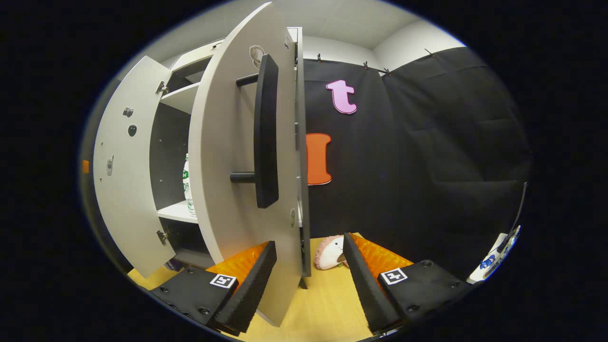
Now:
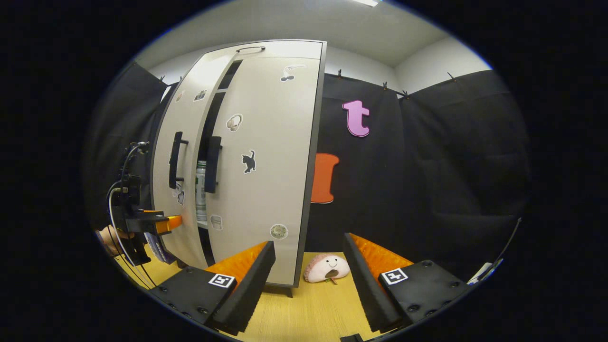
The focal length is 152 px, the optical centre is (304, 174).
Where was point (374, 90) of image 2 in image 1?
[356, 70]
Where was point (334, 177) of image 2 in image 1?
[328, 156]
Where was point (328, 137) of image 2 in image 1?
[316, 118]
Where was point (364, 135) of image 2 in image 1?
[352, 112]
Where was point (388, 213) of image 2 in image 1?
[389, 188]
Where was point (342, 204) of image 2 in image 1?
[341, 183]
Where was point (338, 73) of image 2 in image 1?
[317, 57]
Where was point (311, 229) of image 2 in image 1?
[313, 213]
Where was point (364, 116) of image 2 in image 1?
[349, 94]
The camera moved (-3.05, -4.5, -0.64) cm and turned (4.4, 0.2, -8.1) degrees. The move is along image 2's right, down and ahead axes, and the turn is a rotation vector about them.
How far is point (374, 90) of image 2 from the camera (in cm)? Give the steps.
In image 1: (356, 70)
Lens distortion: too large to triangulate
Depth ≈ 87.7 cm
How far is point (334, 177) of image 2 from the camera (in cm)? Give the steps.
In image 1: (328, 156)
Lens distortion: small
Without the rotation = (328, 156) rotated by (-4.4, -0.2, 8.1) degrees = (329, 171)
Shift in y = 171 - 177 = -6 px, too small to triangulate
Depth ≈ 83.6 cm
